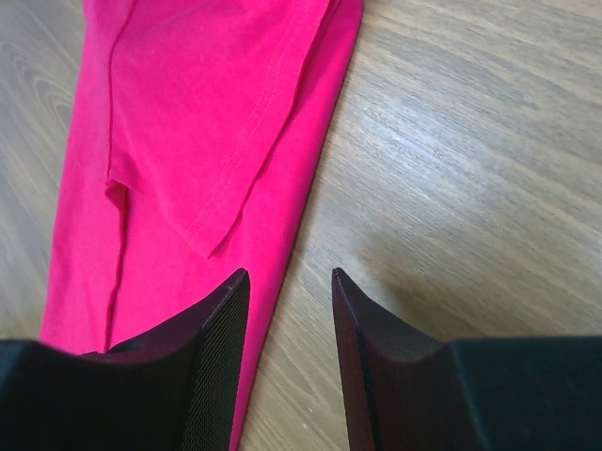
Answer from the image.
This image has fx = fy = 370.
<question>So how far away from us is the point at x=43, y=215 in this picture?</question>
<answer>38.4 centimetres</answer>
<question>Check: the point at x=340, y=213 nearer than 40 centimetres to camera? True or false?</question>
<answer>true</answer>
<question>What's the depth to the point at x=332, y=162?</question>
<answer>18.4 centimetres</answer>
